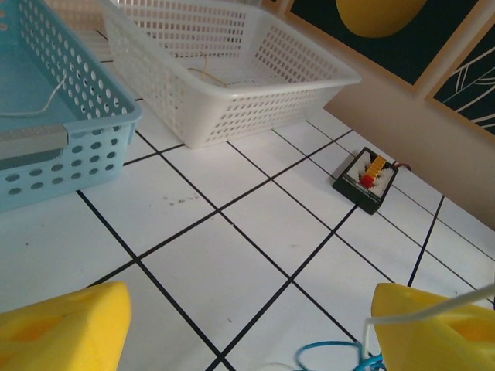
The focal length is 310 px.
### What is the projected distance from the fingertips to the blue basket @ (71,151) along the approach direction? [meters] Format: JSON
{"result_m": 0.152}

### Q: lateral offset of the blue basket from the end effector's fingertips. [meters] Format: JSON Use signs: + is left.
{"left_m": 0.137}

